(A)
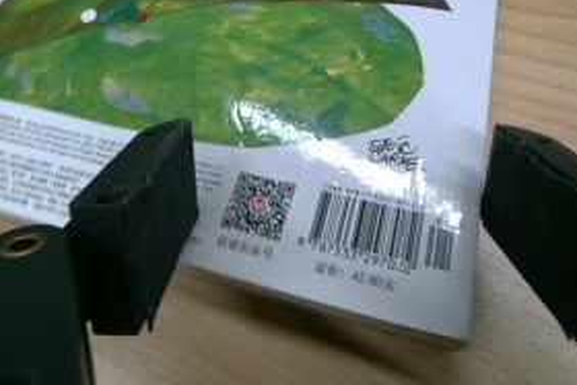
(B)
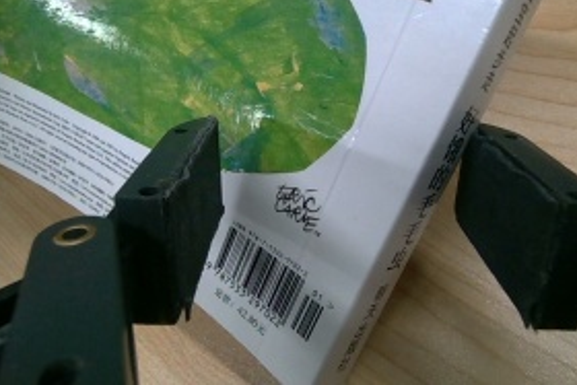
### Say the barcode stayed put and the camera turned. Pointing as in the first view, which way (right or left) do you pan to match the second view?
right

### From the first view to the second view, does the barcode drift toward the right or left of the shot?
left

